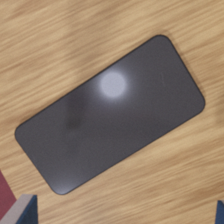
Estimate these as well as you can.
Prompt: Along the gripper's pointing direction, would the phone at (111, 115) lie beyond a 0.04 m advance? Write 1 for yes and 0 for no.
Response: 1

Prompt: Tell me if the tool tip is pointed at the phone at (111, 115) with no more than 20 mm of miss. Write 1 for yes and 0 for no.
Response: 0

